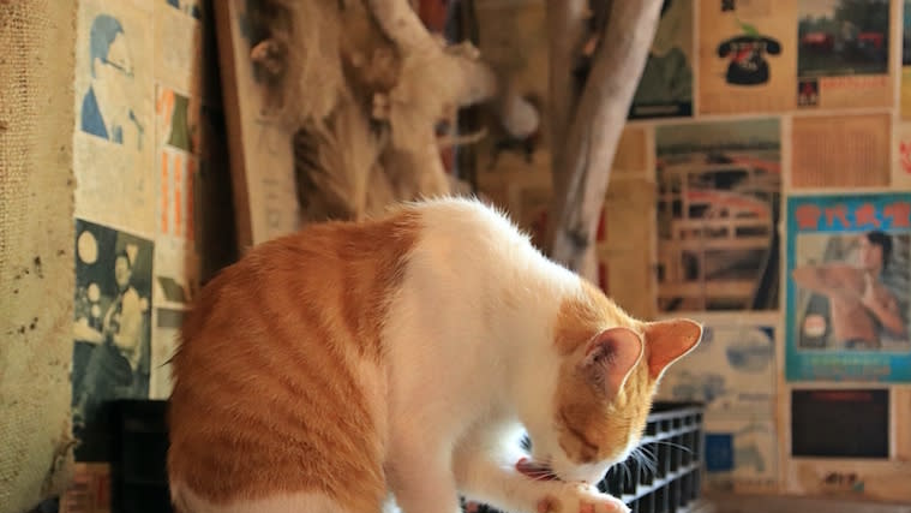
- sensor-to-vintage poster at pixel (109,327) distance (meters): 1.64
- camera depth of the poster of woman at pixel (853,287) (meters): 2.00
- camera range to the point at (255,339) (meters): 1.43
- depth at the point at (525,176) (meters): 2.12
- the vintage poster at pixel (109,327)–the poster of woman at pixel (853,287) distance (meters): 1.01
